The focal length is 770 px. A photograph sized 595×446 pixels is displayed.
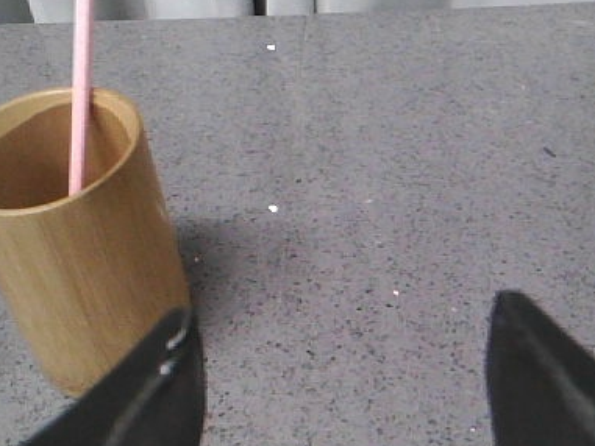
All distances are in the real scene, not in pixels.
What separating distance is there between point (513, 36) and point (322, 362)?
1.075 ft

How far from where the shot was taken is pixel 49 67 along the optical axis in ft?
1.98

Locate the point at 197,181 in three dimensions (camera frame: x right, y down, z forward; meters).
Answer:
(-0.063, -0.027, 0.493)

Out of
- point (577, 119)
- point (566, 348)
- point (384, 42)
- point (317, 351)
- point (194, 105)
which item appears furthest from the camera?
point (384, 42)

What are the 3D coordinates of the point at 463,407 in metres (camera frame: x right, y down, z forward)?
(0.077, 0.085, 0.365)

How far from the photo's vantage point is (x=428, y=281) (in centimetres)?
41.9

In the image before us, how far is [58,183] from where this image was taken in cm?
37.6

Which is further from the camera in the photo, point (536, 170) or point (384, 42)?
point (384, 42)

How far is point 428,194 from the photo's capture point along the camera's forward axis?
46.7 cm

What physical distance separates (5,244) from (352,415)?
0.17 metres

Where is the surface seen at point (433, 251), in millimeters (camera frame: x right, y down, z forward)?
(77, 16, 434)

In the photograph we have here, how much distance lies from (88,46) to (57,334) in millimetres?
126

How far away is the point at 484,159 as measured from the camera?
19.05 inches

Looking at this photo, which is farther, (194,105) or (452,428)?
(194,105)

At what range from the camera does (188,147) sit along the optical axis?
51.8 cm

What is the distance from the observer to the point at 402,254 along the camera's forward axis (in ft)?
1.42

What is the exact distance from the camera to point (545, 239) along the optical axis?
17.05 inches

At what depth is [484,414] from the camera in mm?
362

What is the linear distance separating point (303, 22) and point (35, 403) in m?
0.37

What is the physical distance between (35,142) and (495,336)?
0.29m

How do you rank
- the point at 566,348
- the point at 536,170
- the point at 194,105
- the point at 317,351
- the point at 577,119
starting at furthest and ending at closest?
1. the point at 194,105
2. the point at 577,119
3. the point at 536,170
4. the point at 317,351
5. the point at 566,348

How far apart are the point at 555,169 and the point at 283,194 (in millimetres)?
170

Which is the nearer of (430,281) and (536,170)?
(430,281)
